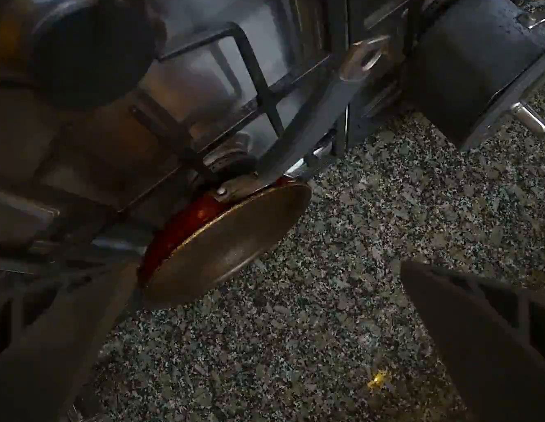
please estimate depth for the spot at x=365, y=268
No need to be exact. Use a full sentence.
From where the picture was taken, the spot at x=365, y=268 is about 22in away.
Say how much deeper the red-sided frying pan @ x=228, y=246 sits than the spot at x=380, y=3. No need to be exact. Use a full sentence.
Taking the spot at x=380, y=3 as the reference, the red-sided frying pan @ x=228, y=246 is farther away by 6in.
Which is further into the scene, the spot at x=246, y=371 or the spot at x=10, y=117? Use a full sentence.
Ranking the spot at x=246, y=371 and the spot at x=10, y=117 by depth, the farther comes out as the spot at x=246, y=371.
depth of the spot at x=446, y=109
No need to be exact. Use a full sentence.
Measured from the camera, the spot at x=446, y=109 is 15in away.
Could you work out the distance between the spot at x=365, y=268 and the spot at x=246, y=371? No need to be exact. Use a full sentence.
The distance of the spot at x=365, y=268 from the spot at x=246, y=371 is about 9in.
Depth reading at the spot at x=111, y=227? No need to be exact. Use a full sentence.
The camera is separated from the spot at x=111, y=227 by 13in.
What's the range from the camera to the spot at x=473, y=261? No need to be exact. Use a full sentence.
In camera coordinates, the spot at x=473, y=261 has a depth of 21in.
